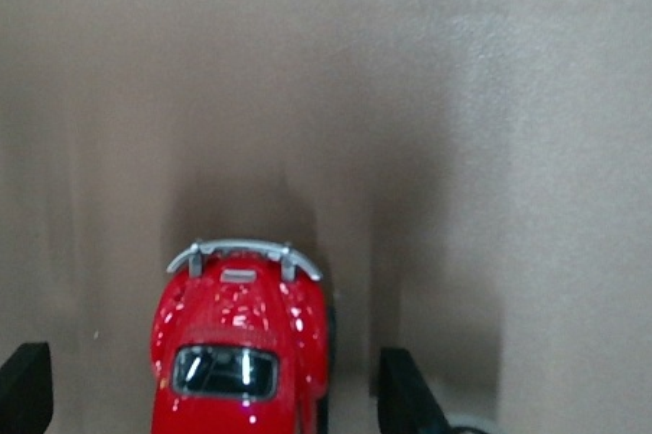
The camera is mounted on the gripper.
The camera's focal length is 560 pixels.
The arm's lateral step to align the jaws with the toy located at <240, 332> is 0.7 cm right.
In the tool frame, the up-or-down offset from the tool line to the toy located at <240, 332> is 2.8 cm up.
